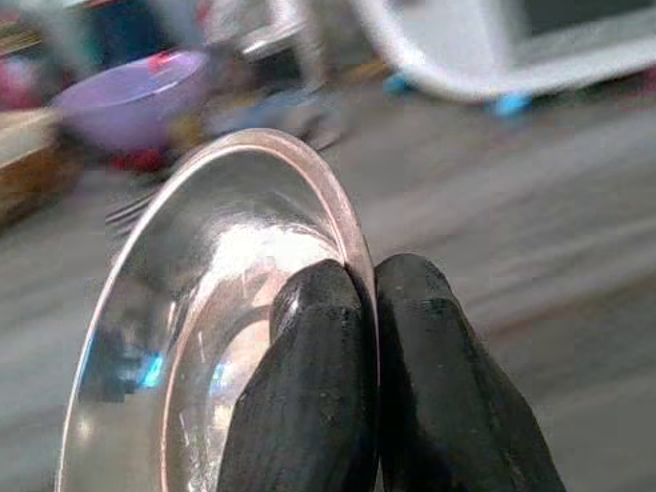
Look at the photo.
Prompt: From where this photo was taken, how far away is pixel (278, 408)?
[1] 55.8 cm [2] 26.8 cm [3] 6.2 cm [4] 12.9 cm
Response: 3

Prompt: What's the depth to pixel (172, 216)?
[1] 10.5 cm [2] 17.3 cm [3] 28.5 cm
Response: 2

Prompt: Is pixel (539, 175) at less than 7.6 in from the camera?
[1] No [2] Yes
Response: 1

